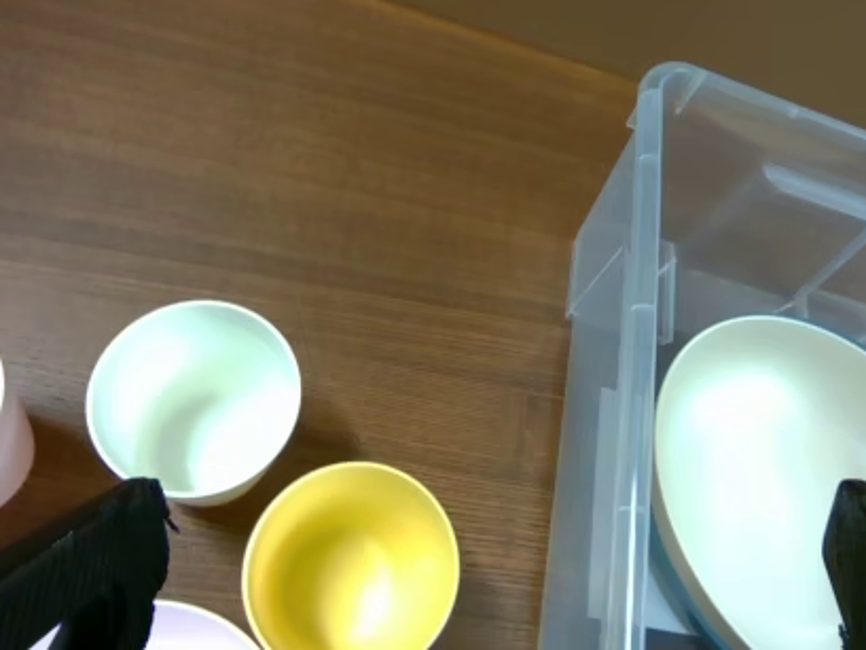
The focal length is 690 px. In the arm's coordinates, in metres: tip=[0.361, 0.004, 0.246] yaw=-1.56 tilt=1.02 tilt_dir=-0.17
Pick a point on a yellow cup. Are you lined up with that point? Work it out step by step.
Yellow cup: at (352, 551)
Going straight down, the gripper lands at: (338, 623)
Error right in the image ≈ 0.002 m
Error up in the image ≈ 0.030 m
Image right, in the arm's axes = (cos(yaw), sin(yaw)) = (cos(-1.56), sin(-1.56)) = (0.011, -1.000)
Image up, in the arm's axes = (-sin(yaw), cos(yaw)) = (1.000, 0.011)
Move = error right · image right + error up · image up = 0.002 · (0.011, -1.000) + 0.030 · (1.000, 0.011) = (0.030, -0.002) m
Target = tip + move = (0.361, 0.004) + (0.030, -0.002) = (0.391, 0.002) m
Length of the move = √(0.030² + (-0.002)²) = 0.030 m
Lined up (within 0.02 m)? 0.030 ≥ 0.02, so no
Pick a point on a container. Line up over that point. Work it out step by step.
Container: at (769, 212)
Going straight down, the gripper lands at: (338, 623)
Error right in the image ≈ 0.223 m
Error up in the image ≈ 0.223 m
Image right, in the arm's axes = (cos(yaw), sin(yaw)) = (cos(-1.56), sin(-1.56)) = (0.011, -1.000)
Image up, in the arm's axes = (-sin(yaw), cos(yaw)) = (1.000, 0.011)
Move = error right · image right + error up · image up = 0.223 · (0.011, -1.000) + 0.223 · (1.000, 0.011) = (0.225, -0.221) m
Target = tip + move = (0.361, 0.004) + (0.225, -0.221) = (0.586, -0.217) m
Length of the move = √(0.225² + (-0.221)²) = 0.315 m
Lined up before moving (within 0.02 m)? 0.315 ≥ 0.02, so no
